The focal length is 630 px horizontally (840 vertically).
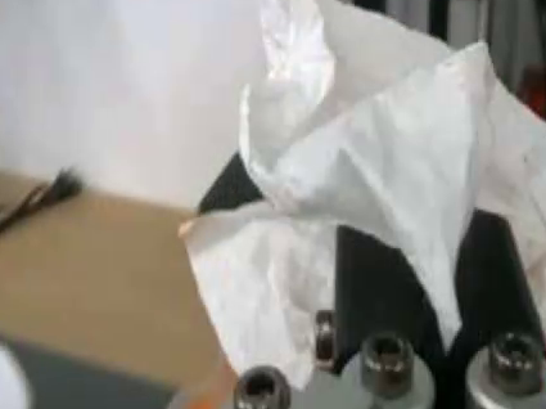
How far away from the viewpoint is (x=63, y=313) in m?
0.764

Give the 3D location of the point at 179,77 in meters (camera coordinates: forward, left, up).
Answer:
(0.865, 0.123, 0.128)

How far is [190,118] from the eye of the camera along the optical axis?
879 millimetres

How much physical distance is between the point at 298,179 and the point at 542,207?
0.058m

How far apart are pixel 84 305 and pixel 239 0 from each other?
13.04 inches

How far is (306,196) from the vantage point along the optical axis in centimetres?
12.6

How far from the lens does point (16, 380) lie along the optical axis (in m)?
0.519

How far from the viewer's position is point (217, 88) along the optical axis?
844mm

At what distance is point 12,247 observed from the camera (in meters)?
0.886

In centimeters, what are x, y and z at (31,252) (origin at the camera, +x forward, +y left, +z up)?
(87.1, 31.4, -4.7)

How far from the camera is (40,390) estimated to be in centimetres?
66.2

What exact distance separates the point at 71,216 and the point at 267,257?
2.784ft

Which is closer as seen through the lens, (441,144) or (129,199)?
(441,144)

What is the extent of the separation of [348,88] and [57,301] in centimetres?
70.7

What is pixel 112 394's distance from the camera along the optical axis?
64.6 cm

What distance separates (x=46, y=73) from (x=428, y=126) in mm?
926

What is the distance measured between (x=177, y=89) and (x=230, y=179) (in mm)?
169

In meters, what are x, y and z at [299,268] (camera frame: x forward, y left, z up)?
(0.134, -0.006, -0.010)

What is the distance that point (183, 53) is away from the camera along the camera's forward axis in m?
0.849
